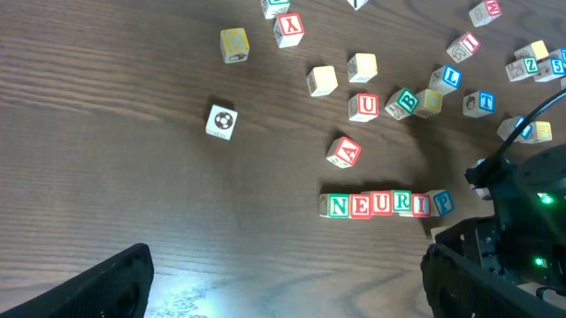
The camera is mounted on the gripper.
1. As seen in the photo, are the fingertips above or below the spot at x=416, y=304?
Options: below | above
above
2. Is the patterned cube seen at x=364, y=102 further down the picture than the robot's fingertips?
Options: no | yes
no
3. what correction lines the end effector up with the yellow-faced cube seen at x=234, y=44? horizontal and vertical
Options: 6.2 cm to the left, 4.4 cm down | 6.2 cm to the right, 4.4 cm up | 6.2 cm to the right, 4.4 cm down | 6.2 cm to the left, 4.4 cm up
6.2 cm to the left, 4.4 cm up
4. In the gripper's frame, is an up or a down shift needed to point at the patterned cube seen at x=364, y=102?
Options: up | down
down
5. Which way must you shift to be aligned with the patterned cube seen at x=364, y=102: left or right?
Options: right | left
right
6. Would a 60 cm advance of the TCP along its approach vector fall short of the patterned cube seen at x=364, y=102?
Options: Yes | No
No
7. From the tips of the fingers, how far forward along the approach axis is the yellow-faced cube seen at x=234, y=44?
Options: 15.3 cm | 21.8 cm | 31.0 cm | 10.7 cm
31.0 cm
